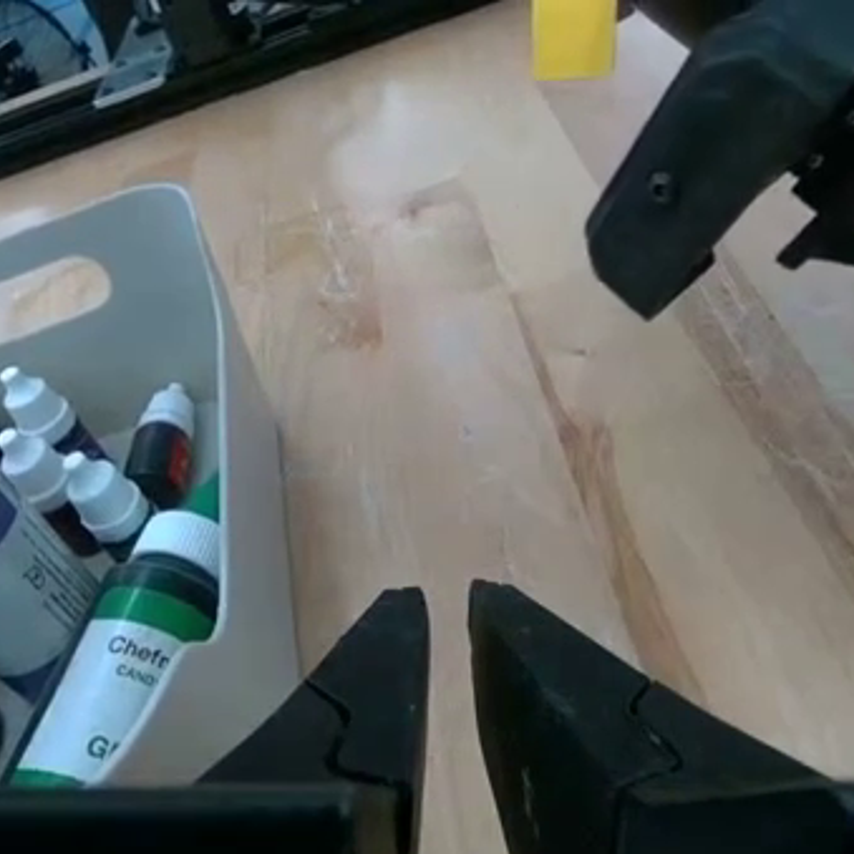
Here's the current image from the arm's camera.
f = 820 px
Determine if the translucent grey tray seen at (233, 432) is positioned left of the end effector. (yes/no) Yes
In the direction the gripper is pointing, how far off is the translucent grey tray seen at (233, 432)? 9.1 cm more.
